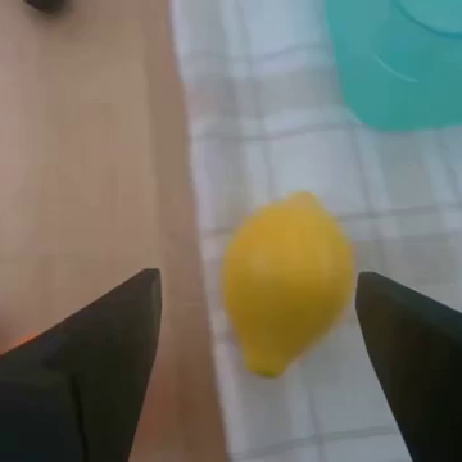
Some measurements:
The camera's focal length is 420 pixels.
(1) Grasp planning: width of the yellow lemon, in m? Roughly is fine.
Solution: 0.05
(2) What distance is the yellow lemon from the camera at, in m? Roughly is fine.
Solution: 0.12
